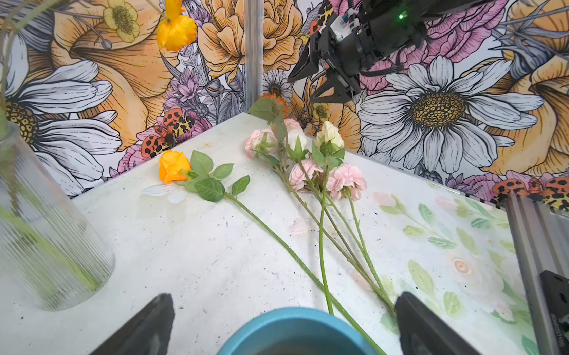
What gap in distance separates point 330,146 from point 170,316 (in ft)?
1.592

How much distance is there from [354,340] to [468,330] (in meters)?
0.326

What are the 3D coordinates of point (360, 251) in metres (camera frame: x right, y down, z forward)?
(0.125, 0.114, 0.374)

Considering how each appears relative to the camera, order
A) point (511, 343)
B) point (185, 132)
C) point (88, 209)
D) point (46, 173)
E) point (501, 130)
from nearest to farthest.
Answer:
point (46, 173) → point (511, 343) → point (88, 209) → point (501, 130) → point (185, 132)

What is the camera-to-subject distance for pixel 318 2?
55.3cm

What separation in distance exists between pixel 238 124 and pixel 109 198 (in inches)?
14.19

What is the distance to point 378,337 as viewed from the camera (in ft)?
0.921

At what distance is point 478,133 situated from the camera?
0.500 meters

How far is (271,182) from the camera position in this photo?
0.485 m

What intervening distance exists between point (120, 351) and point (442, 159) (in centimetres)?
66.9

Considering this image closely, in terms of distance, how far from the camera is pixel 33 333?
263 mm

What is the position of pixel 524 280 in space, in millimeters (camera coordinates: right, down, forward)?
(374, 151, 352)

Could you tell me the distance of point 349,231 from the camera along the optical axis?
0.403 meters

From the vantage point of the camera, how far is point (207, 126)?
0.671 meters

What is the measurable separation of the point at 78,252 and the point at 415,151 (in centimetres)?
68.2

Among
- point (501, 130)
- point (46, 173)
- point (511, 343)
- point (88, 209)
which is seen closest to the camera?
point (46, 173)

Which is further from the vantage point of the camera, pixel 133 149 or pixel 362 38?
pixel 133 149

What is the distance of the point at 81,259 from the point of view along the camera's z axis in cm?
28.2

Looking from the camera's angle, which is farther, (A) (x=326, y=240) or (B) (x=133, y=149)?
(B) (x=133, y=149)

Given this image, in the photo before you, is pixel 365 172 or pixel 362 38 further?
pixel 365 172

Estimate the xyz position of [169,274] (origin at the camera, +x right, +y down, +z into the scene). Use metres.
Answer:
(-0.161, 0.127, 0.324)

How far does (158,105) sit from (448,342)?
597mm

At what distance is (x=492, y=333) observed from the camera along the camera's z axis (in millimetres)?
292
